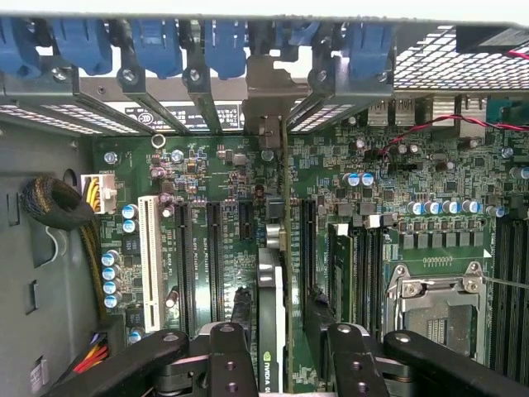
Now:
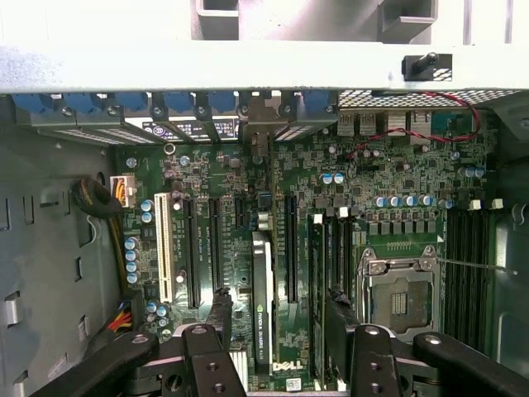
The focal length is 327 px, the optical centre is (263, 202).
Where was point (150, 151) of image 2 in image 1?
[134, 144]
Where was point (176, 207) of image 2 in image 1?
[166, 213]
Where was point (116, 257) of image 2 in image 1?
[91, 275]
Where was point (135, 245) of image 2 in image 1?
[115, 260]
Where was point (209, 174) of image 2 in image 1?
[207, 173]
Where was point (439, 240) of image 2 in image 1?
[485, 255]
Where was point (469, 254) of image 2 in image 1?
[523, 273]
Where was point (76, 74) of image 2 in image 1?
out of view
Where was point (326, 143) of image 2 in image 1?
[351, 136]
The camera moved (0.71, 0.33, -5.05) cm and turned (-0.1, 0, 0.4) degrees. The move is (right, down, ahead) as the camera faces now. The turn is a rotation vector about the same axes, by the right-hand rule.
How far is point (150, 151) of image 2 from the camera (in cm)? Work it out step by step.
Match in image 1: (134, 144)
Lens distortion: small
With the camera's turn undone = (134, 144) rotated by (0.1, 0, -0.4) degrees = (134, 144)
Parallax in x = 134 - 150 = -16 px
Pixels from centre = 134 - 263 = -129 px
Depth = (focal length * move right - pixels from centre * move ahead) / parallax = (327 * 0.71 - (-129) * (-5.05)) / (-16) = (232.17 - 651.45) / (-16) = -419.28 / (-16) = 26.2 cm
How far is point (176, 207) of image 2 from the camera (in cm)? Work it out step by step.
Match in image 1: (166, 213)
Lens distortion: small
With the camera's turn undone = (166, 213) rotated by (0.1, 0, -0.4) degrees = (166, 213)
Parallax in x = 166 - 176 = -10 px
Pixels from centre = 166 - 263 = -97 px
Depth = (focal length * move right - pixels from centre * move ahead) / parallax = (327 * 0.71 - (-97) * (-5.05)) / (-10) = (232.17 - 489.85) / (-10) = -257.68 / (-10) = 25.8 cm
